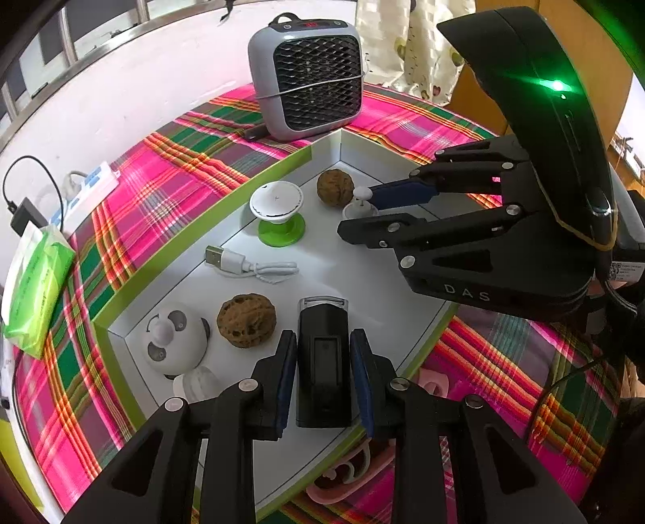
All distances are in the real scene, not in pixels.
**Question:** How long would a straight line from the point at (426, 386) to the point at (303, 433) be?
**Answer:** I'd say 6.8cm.

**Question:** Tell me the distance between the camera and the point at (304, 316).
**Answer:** I'd estimate 12.1cm.

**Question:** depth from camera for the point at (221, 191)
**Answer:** I'd say 20.2cm.

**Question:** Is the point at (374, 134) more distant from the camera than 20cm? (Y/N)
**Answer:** Y

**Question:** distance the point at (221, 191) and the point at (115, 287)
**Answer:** About 12.7cm.

